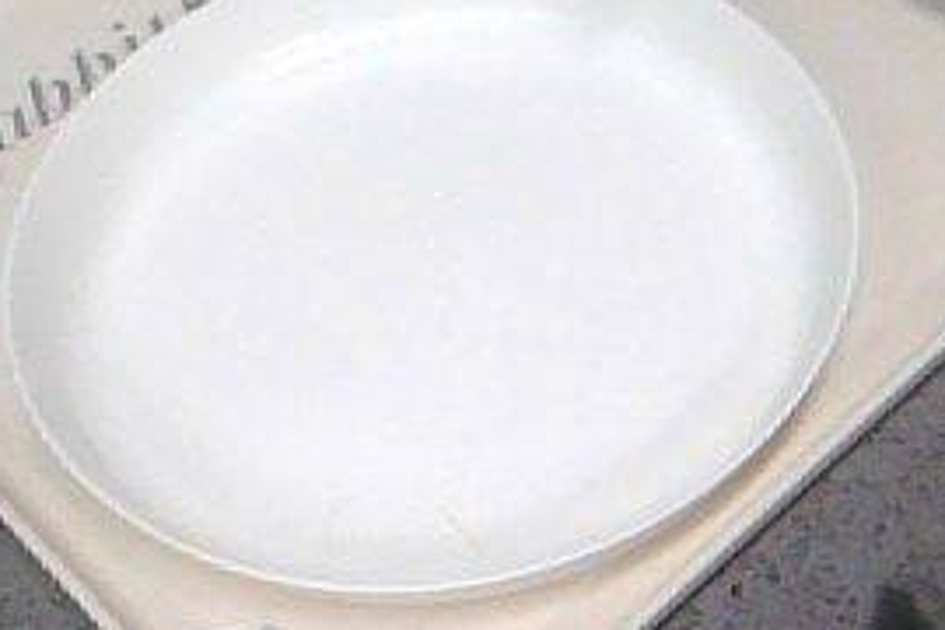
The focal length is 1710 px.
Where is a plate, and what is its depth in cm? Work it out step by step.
Pixel: (439, 260)
Edge pixels: (8, 267), (855, 267)
Span in pixels = 855 - 8 = 847 px
Actual span ~ 18.1 cm
Depth = focal length * actual span / span in pixels = 1710 * 18.1 / 847 = 36.5 cm
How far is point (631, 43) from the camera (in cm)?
41.4
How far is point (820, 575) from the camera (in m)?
0.337
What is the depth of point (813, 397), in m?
0.358
